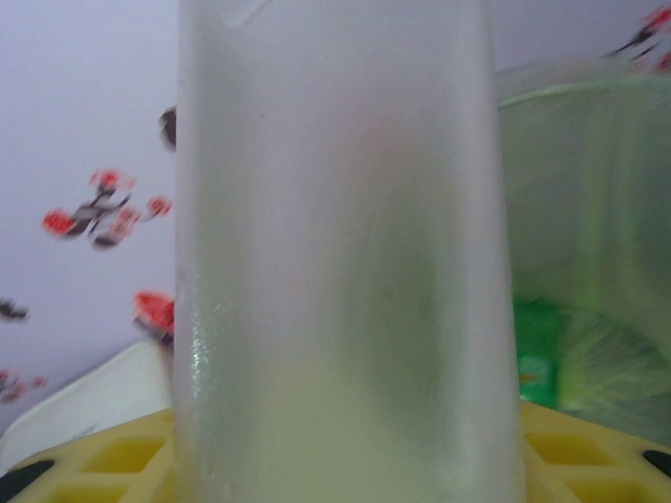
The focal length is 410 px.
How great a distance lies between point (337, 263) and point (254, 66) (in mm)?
36

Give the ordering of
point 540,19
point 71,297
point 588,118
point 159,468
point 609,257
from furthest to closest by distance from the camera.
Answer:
1. point 71,297
2. point 609,257
3. point 540,19
4. point 588,118
5. point 159,468

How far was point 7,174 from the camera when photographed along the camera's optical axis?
34.1cm

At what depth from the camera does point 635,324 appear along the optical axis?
1.256ft

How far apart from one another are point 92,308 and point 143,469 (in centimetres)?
50.5

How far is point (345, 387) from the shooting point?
6.1 cm

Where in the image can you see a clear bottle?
[346,262]

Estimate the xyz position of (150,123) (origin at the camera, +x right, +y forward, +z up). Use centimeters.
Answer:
(-15.1, 32.5, 10.4)

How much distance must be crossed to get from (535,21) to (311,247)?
0.33 meters

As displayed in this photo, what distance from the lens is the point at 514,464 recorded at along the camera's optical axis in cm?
6.1

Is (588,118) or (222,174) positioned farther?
(588,118)

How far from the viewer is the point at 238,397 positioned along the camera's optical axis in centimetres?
6.1

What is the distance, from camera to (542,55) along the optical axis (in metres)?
0.33

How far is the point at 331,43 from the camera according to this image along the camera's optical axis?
0.224ft

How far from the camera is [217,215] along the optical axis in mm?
67

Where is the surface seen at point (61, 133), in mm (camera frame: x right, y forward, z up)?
(-220, 321, 94)

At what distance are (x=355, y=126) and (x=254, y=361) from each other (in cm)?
4.1
